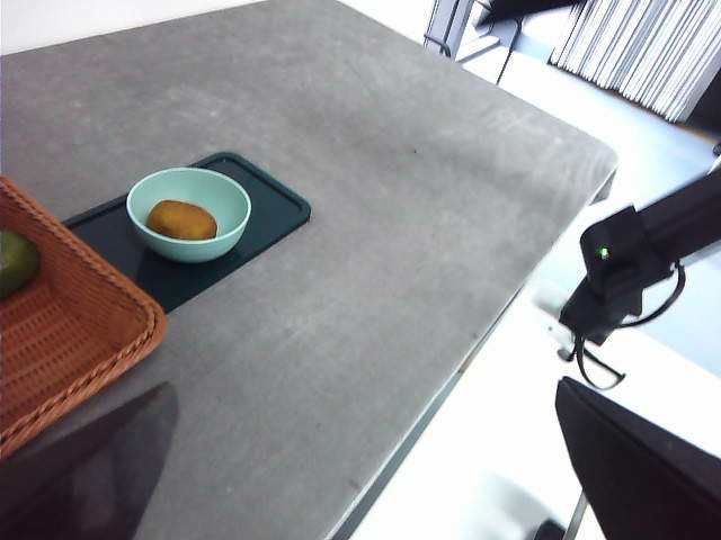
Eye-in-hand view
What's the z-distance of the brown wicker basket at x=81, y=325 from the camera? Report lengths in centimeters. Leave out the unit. 46.4
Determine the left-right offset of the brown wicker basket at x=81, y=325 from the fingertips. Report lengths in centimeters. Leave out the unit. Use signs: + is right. -26.0
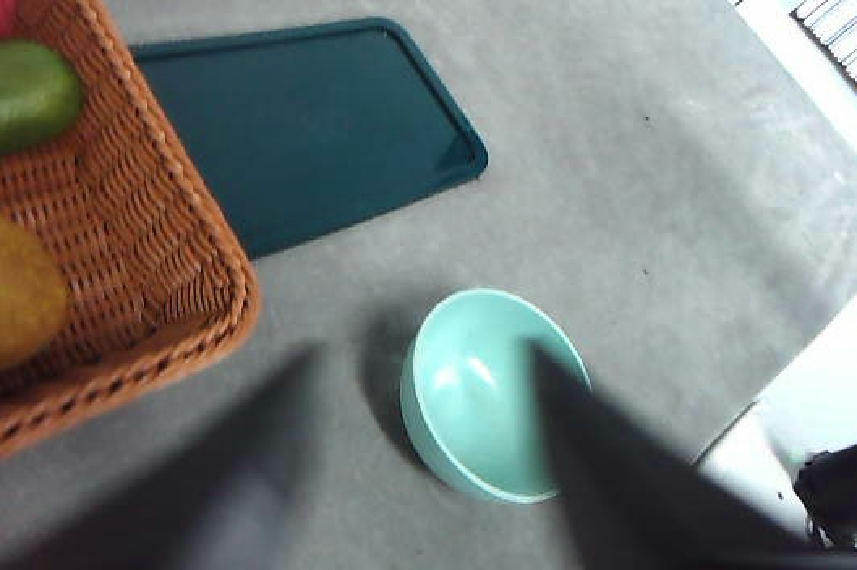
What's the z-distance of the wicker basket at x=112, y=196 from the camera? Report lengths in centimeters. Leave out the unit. 39.0
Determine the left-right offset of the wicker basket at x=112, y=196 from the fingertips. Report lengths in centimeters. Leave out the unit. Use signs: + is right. -16.6
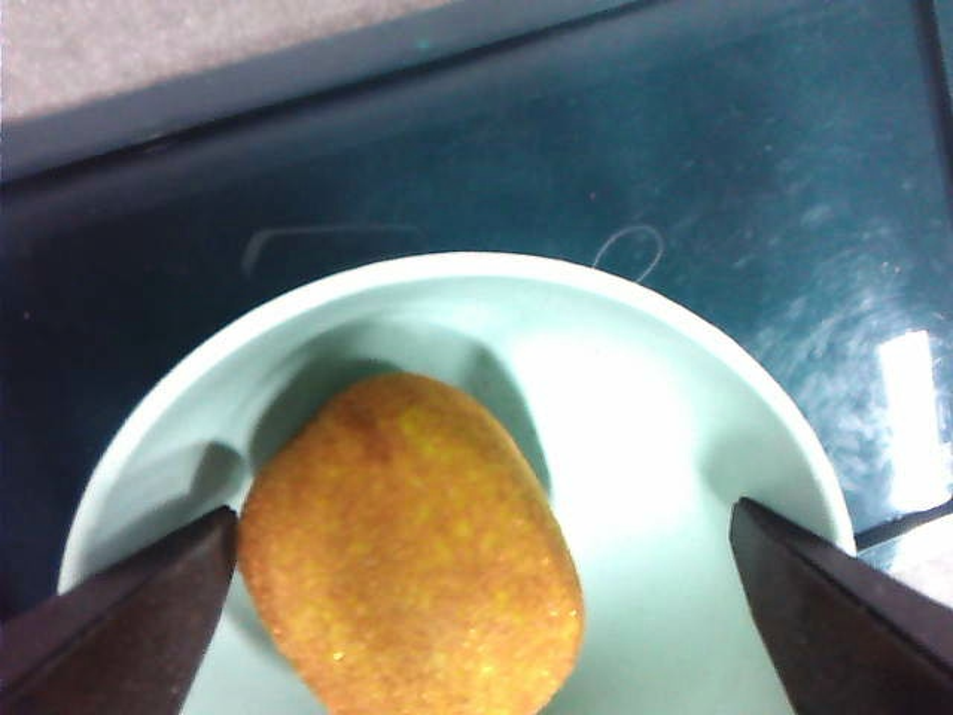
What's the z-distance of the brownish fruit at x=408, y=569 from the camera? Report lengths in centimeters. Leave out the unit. 11.0
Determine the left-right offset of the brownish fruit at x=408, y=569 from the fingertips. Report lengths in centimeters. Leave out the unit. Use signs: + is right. -1.4
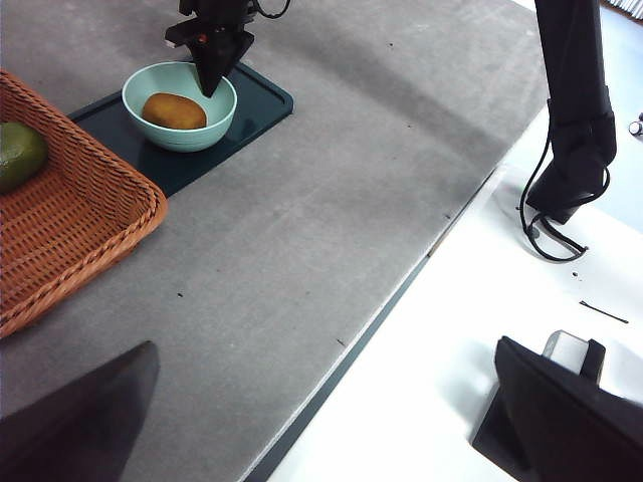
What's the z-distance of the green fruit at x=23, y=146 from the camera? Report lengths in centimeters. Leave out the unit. 43.0
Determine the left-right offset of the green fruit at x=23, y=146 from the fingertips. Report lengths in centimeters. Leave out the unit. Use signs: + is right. -28.8
